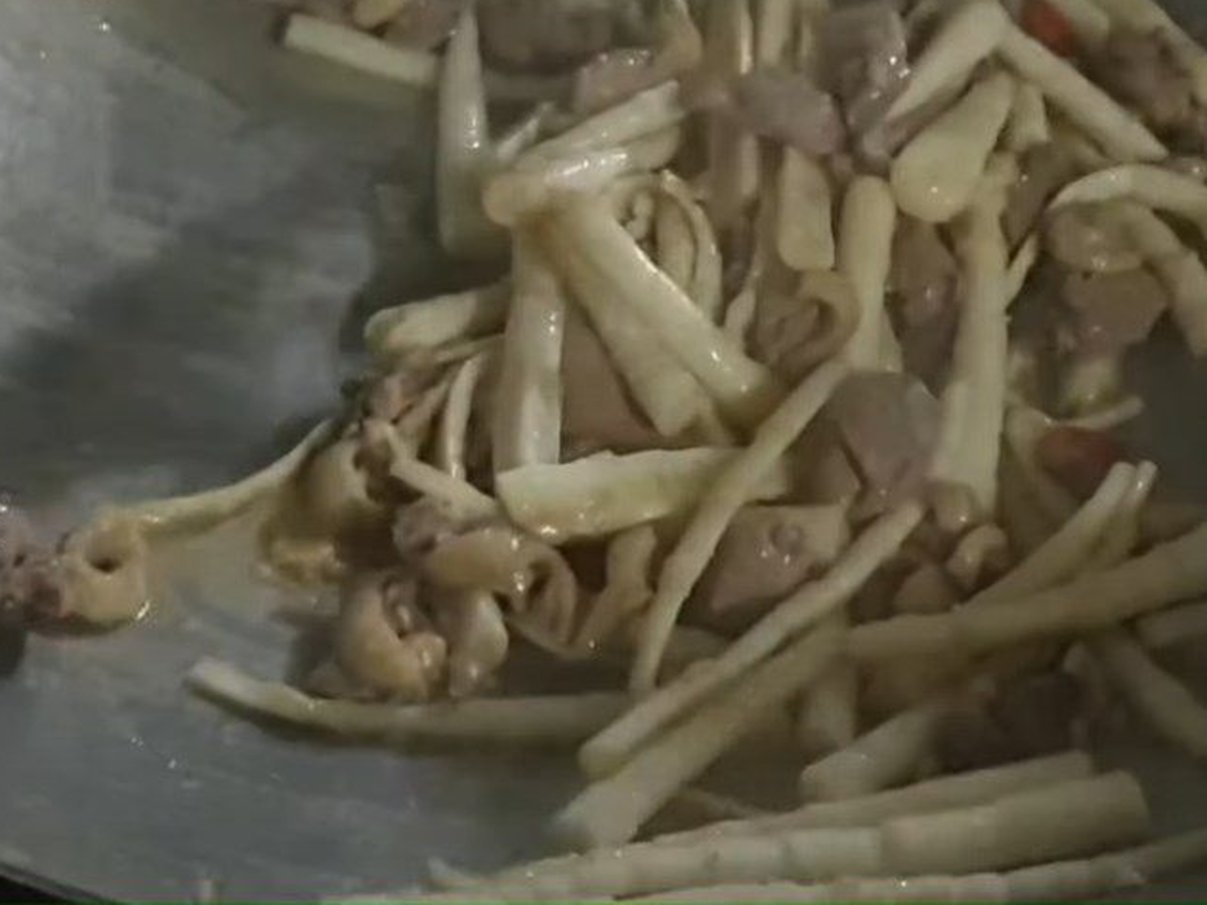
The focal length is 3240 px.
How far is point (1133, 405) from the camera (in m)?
0.53
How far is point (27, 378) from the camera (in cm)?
53.3
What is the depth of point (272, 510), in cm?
52.0
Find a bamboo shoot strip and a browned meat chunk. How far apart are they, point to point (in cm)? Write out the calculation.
Bamboo shoot strip: pixel (1083, 596), depth ≈ 48.8 cm
Browned meat chunk: pixel (766, 562), depth ≈ 49.4 cm
Offset across the image ≈ 4.8 cm
Depth offset = 49.4 - 48.8 = 0.6 cm
Straight-line distance = sqrt(offset across the image^2 + depth offset^2) = sqrt(4.8^2 + 0.6^2) = 4.8 cm
